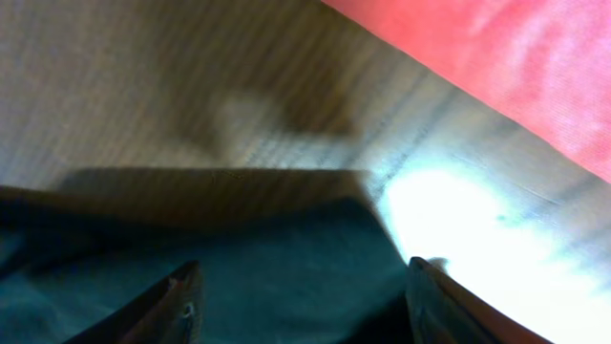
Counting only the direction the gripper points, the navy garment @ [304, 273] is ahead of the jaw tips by 0.02 m.
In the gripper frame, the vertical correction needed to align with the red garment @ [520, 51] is 0.07 m up.
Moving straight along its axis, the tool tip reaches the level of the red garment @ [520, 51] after 0.04 m.
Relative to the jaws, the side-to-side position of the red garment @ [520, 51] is 0.07 m to the right.
